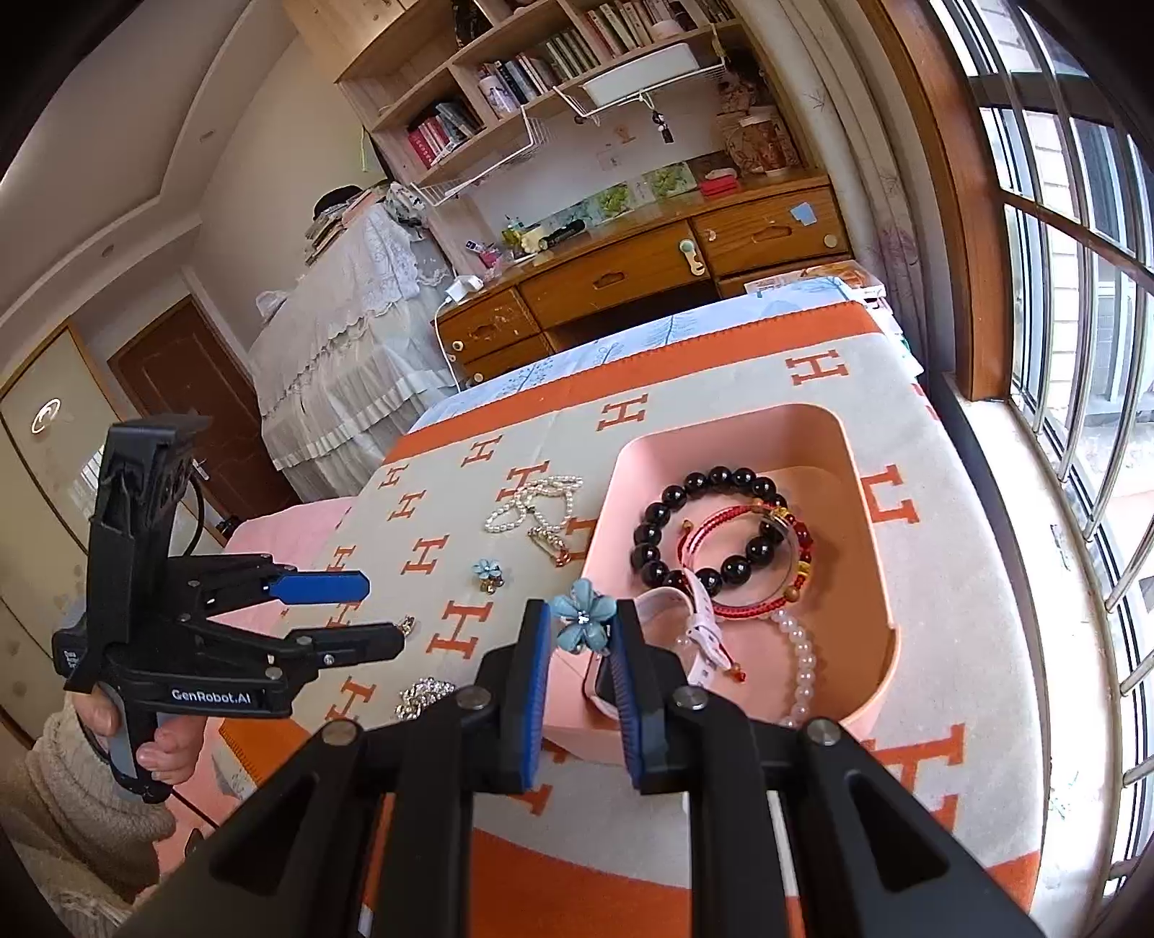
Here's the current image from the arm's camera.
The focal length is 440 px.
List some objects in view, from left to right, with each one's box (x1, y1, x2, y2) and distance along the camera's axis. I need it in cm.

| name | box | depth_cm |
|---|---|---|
| white wire basket | [411, 105, 549, 207] | 117.2 |
| wooden desk | [438, 171, 849, 383] | 101.9 |
| pearl necklace | [484, 475, 583, 535] | 34.6 |
| pink plastic tray | [545, 403, 899, 763] | 16.6 |
| black bead bracelet | [630, 465, 788, 597] | 23.4 |

